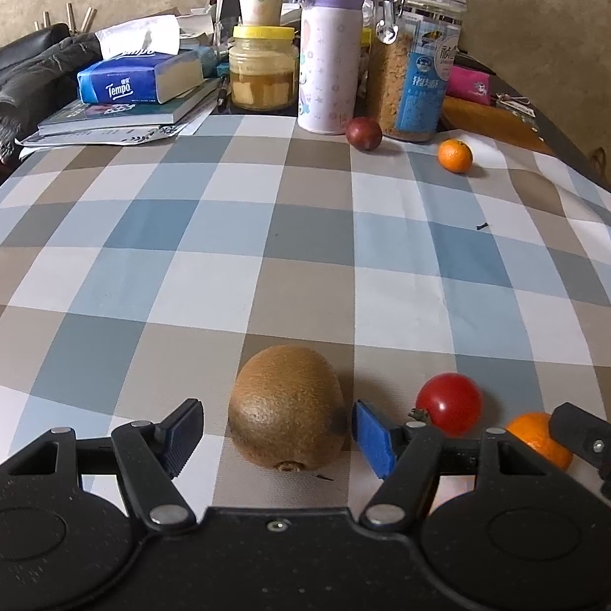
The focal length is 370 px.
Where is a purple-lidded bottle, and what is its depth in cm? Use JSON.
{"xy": [329, 64], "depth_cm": 30.2}
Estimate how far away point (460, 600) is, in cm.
3.7
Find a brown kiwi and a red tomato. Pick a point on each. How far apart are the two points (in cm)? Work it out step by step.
Brown kiwi: pixel (287, 406), depth ≈ 13.9 cm
Red tomato: pixel (449, 404), depth ≈ 15.7 cm
Gap across the image ≈ 7.8 cm
Depth gap = 15.7 - 13.9 = 1.8 cm
Total distance = sqrt(gap across the image^2 + depth gap^2) = sqrt(7.8^2 + 1.8^2) = 8.0 cm
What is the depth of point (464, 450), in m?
0.088
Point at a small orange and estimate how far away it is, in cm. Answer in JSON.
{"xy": [454, 155], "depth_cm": 31.5}
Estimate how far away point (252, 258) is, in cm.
24.9
